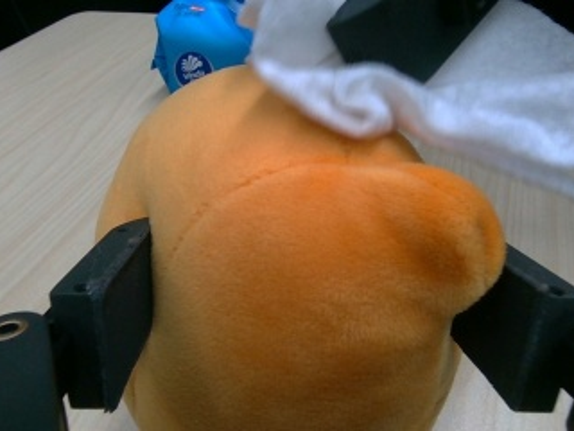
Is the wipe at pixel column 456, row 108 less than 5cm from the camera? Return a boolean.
False
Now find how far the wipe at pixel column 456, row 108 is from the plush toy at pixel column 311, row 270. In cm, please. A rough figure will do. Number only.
4
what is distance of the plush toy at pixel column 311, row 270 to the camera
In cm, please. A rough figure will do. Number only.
6
